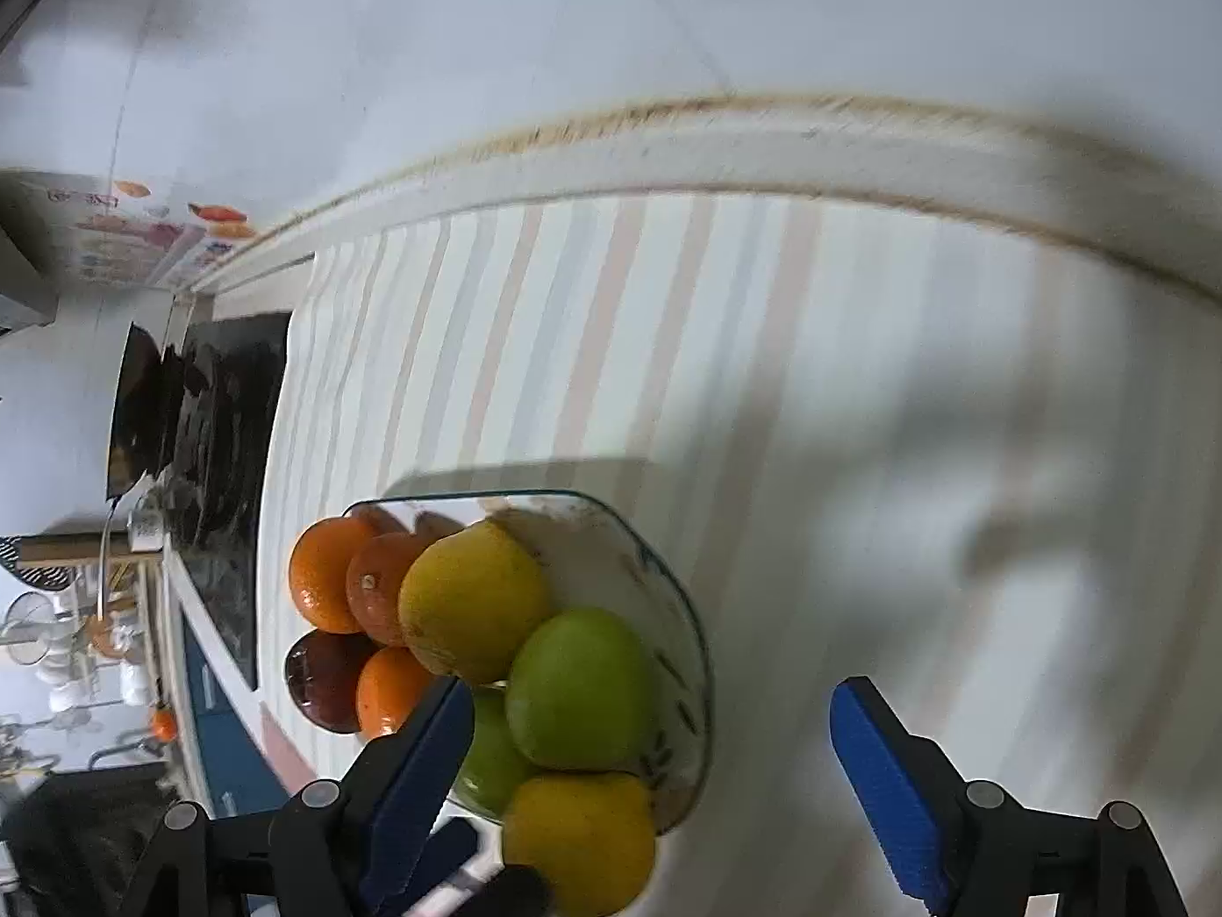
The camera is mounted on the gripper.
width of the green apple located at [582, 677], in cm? 5.0 cm
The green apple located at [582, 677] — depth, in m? 0.171 m
